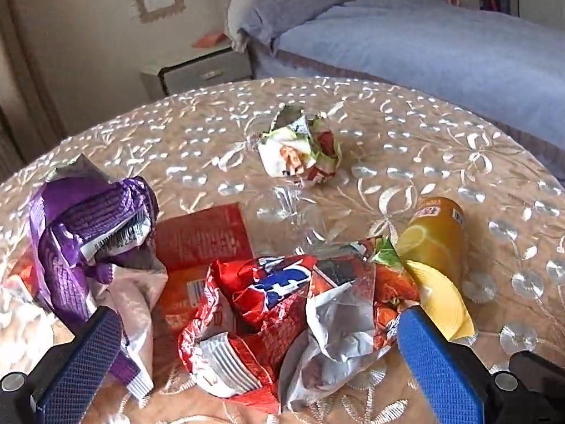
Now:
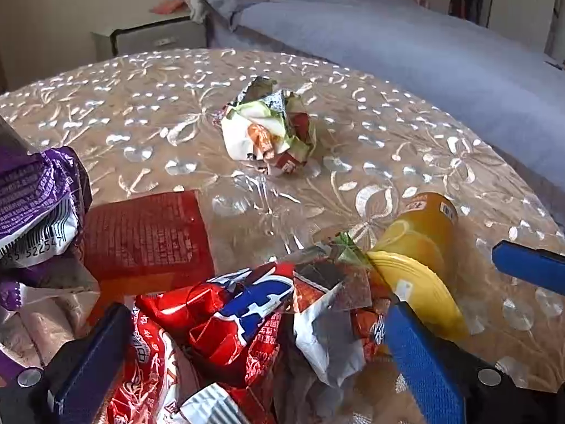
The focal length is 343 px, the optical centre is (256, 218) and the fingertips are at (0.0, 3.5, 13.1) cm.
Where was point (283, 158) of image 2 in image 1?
[312, 171]
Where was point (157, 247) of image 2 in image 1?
[210, 245]
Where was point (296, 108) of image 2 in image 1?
[321, 128]
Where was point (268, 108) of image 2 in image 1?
[294, 131]
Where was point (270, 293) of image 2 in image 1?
[291, 278]
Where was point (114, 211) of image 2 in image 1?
[176, 223]
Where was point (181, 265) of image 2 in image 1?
[228, 256]
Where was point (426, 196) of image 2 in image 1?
[440, 202]
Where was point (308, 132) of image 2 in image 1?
[332, 148]
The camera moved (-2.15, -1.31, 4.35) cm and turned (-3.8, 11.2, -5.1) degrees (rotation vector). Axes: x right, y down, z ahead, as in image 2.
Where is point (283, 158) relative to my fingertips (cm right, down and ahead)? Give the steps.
Match in image 1: (312, 171)
Lens distortion: small
Corrected for the turn = (312, 171) rotated by (3.8, -11.2, 5.1) degrees = (250, 151)
Parallax in x = 250 − 283 = -33 px
Pixels from centre = 250 − 256 = -6 px
Depth = (focal length × move right − pixels from centre × move ahead) / parallax = (343 × (-2.15) − (-6) × 4.35) / (-33) = (-737.45 − (-26.1)) / (-33) = -711.35 / (-33) = 21.6 cm
Right of the camera = (x − centre x) × depth / focal length = (283 − 256) × 21.6 / 343 = 1.7 cm
Down from the camera = (y − centre y) × depth / focal length = (158 − 218) × 21.6 / 343 = -3.8 cm
Offset = (right, down, depth) − fingertips = (1.7, -3.8, 21.6) − (0.0, 3.5, 13.1) = (1.7, -7.3, 8.5) cm
Is that point where the fingertips would close? no
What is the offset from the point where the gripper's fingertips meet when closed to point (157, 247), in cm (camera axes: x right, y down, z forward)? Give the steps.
Match in image 1: (210, 245)
Lens distortion: small
Corrected for the turn = (210, 245) rotated by (3.8, -11.2, 5.1) degrees = (138, 215)
Parallax in y = 215 − 247 = -32 px
Pixels from centre = 215 − 218 = -3 px
Depth = (focal length × move down − pixels from centre × move ahead) / parallax = (343 × (-1.31) − (-3) × 4.35) / (-32) = (-449.33 − (-13.05)) / (-32) = -436.28 / (-32) = 13.6 cm
Right of the camera ≈ -4.1 cm
Down from the camera ≈ 1.2 cm
Offset = (right, down, depth) − fingertips = (-4.1, 1.2, 13.6) − (0.0, 3.5, 13.1) = (-4.1, -2.3, 0.5) cm
Is that point where the fingertips would close? no
